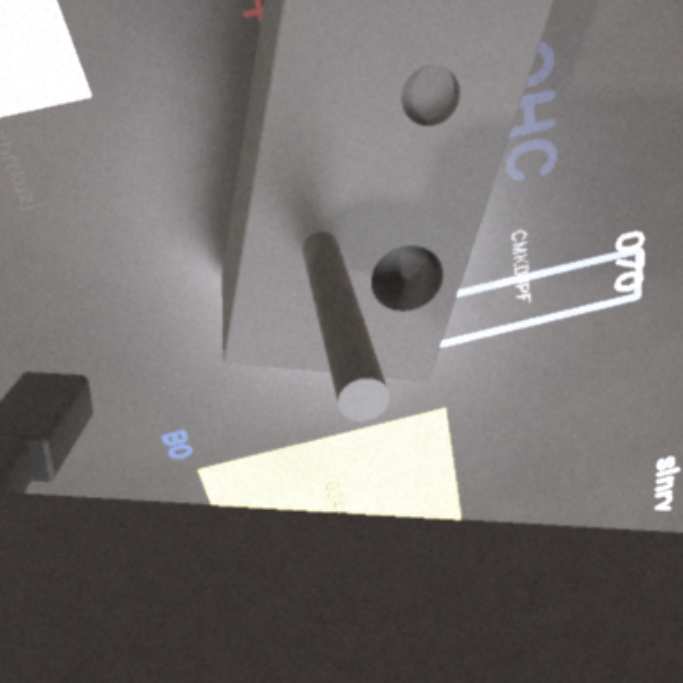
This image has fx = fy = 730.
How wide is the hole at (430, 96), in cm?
1.5

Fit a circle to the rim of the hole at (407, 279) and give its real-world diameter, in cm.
2.1

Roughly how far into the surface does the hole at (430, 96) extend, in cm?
0.6

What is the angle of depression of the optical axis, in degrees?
56

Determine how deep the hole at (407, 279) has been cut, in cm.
1.8

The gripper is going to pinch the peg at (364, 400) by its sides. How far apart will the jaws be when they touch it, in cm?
1.0

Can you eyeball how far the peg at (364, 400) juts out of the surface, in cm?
6.9

